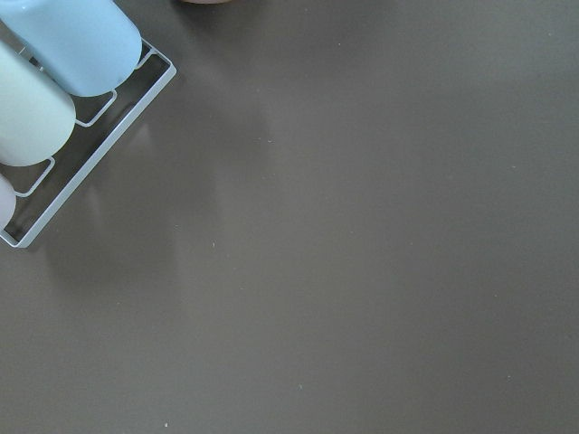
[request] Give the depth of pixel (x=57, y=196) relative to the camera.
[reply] ~400mm.
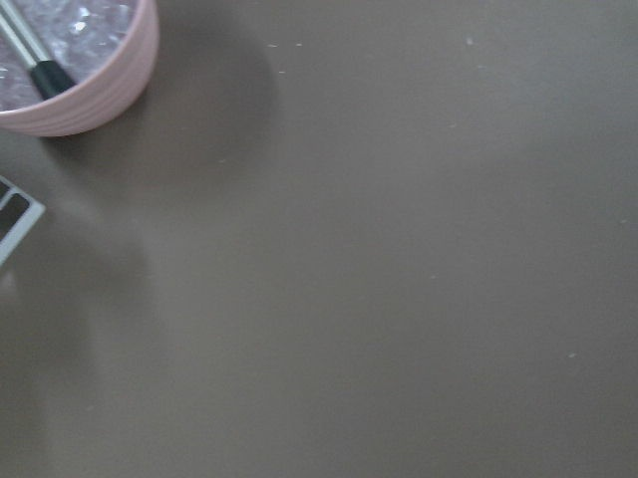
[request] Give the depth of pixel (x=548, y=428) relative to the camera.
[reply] ~350mm.
